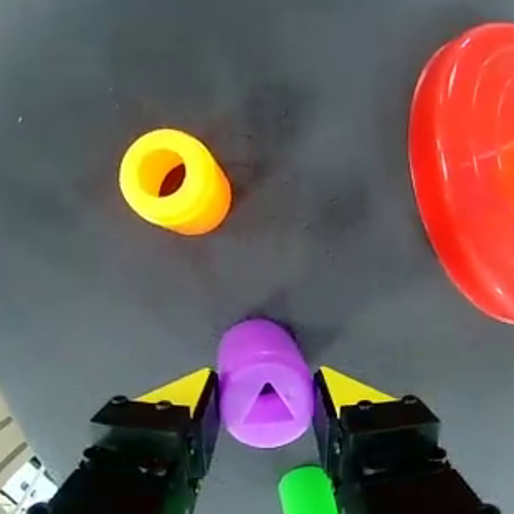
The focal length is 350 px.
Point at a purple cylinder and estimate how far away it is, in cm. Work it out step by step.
Location: (263, 382)
Opposite edges: (218, 384), (313, 384)
Size in pixels = 313 - 218 = 95 px
True size ≈ 2.8 cm
Depth = focal length · true size / size in pixels = 350 · 2.8 / 95 = 10.3 cm
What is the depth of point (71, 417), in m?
0.142
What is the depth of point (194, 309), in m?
0.144
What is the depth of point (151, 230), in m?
0.142
